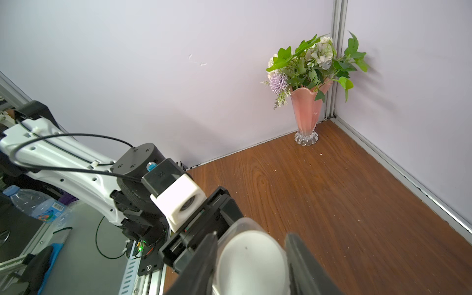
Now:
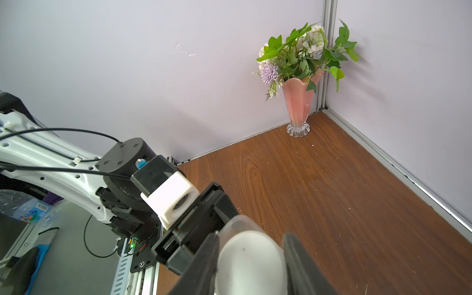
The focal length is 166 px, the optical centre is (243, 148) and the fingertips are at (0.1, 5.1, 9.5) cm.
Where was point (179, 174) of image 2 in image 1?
[186, 176]
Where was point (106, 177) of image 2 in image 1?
[119, 179]
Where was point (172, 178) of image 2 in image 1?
[180, 180]
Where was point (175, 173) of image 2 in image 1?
[182, 176]
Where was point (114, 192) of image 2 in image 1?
[127, 194]
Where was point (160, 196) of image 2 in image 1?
[168, 197]
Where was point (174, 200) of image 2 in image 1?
[181, 201]
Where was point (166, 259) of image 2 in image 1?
[173, 261]
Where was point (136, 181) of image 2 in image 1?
[146, 182]
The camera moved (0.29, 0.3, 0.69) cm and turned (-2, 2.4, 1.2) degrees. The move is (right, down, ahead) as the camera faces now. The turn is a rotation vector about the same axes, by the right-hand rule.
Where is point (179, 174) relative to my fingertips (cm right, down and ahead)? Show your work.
In image 1: (186, 176)
Lens distortion: small
Without the rotation = (186, 176) rotated by (2, -2.4, -1.2) degrees = (179, 172)
Disparity in y = 172 - 174 = -2 px, too small to triangulate
Estimated depth: about 15.9 cm
Right of the camera: about -6.2 cm
Down from the camera: about 2.3 cm
From the fingertips = (right, down, depth) - fingertips = (-6.2, 2.3, 15.9) - (0.1, 5.1, 9.5) = (-6.3, -2.8, 6.4) cm
Between the fingers? no
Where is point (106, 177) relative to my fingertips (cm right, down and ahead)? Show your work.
In image 1: (119, 179)
Lens distortion: small
Without the rotation = (119, 179) rotated by (2, -2.4, -1.2) degrees = (109, 177)
Disparity in x = 109 - 106 = 3 px, too small to triangulate
Estimated depth: about 24.0 cm
Right of the camera: about -20.1 cm
Down from the camera: about 3.9 cm
From the fingertips = (right, down, depth) - fingertips = (-20.1, 3.9, 24.0) - (0.1, 5.1, 9.5) = (-20.2, -1.2, 14.5) cm
Between the fingers? no
